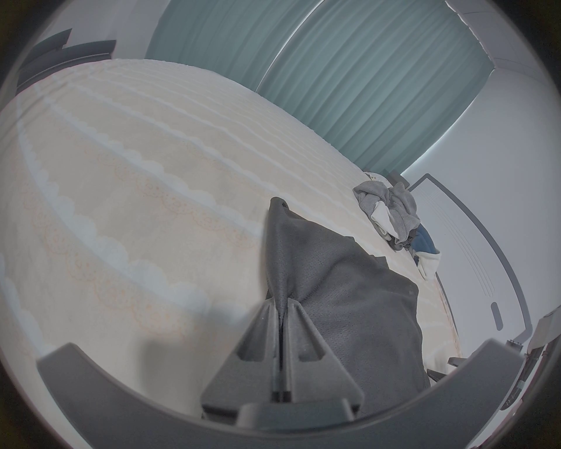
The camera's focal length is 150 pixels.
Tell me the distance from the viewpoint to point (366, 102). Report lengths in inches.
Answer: 39.9
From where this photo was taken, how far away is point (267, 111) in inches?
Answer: 21.8
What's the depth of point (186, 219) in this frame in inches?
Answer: 4.1
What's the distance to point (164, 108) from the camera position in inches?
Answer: 6.7
